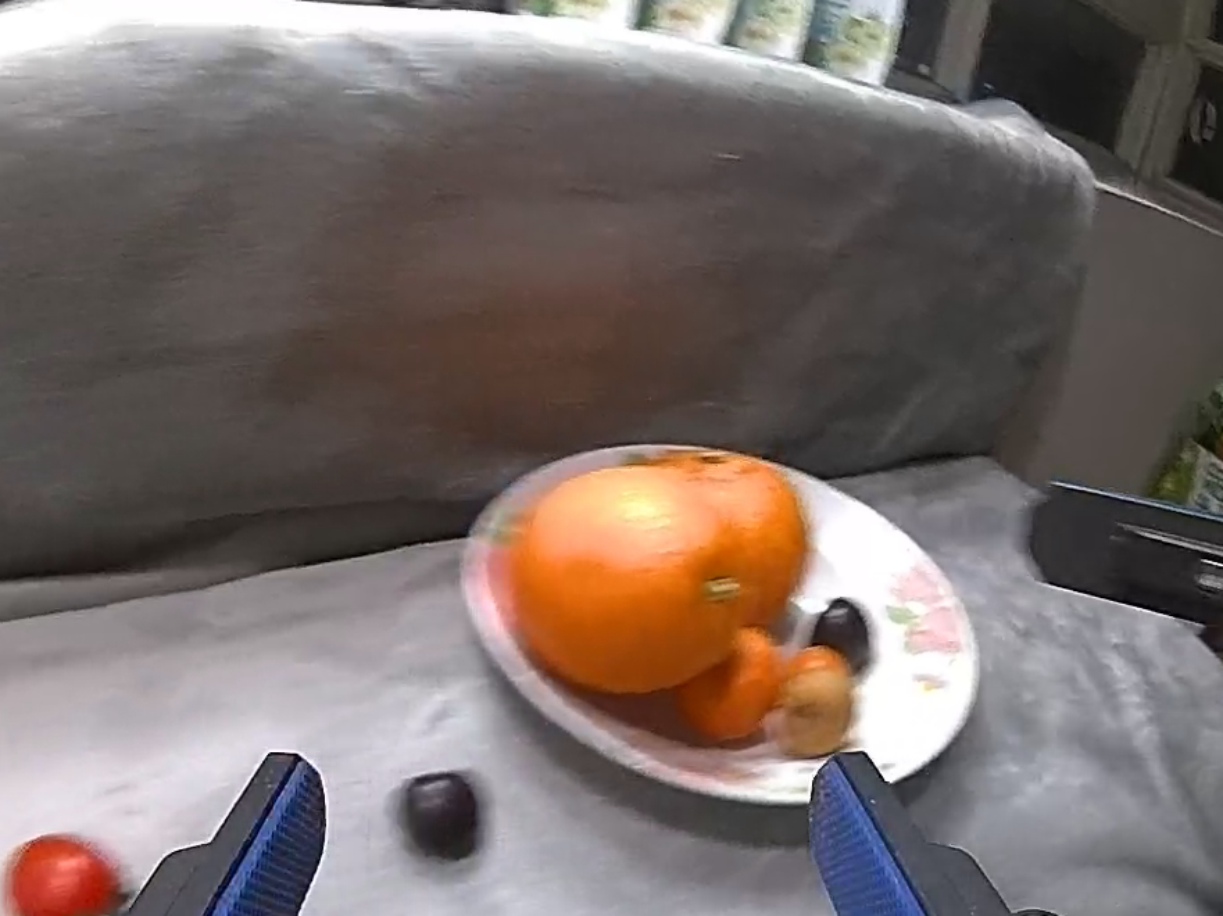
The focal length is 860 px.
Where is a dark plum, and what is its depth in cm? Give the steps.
Position in the image: (442, 812)
Endpoints: (397, 816), (482, 816)
Size in the image = 482 - 397 = 85 px
True size ~ 2.3 cm
Distance = focal length * true size / size in the image = 860 * 2.3 / 85 = 23.3 cm
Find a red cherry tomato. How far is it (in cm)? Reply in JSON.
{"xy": [61, 880], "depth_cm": 16.8}
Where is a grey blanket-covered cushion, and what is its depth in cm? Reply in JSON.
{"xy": [253, 271], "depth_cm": 23.2}
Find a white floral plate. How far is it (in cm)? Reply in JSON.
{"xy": [933, 640], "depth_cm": 29.2}
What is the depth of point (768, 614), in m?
0.290
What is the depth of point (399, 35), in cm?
22.6
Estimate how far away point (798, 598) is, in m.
0.332
